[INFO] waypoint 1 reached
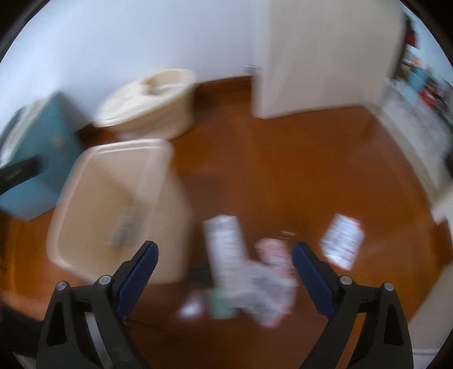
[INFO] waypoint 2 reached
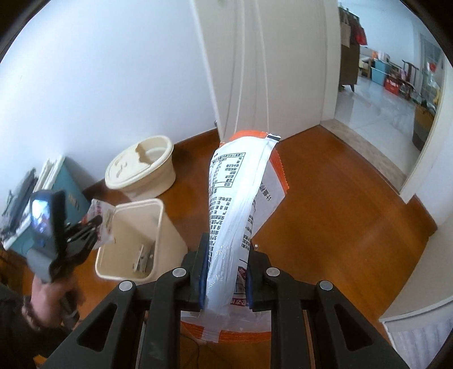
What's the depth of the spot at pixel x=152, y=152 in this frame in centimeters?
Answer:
84.2 cm.
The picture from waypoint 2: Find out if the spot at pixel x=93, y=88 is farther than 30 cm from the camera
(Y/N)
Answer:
Y.
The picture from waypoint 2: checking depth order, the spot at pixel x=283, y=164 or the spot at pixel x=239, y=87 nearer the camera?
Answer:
The spot at pixel x=239, y=87.
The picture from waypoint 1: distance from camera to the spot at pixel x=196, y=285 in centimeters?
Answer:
36.7 cm.
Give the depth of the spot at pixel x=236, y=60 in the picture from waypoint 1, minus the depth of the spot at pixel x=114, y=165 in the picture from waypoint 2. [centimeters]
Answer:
-14.5 cm.
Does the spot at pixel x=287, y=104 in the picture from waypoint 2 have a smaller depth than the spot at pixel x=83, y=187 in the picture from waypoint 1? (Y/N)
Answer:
N.
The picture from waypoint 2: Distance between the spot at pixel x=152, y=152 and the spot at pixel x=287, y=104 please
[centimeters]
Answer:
74.8 cm.
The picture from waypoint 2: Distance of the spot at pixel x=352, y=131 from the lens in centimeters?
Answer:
94.8 cm.
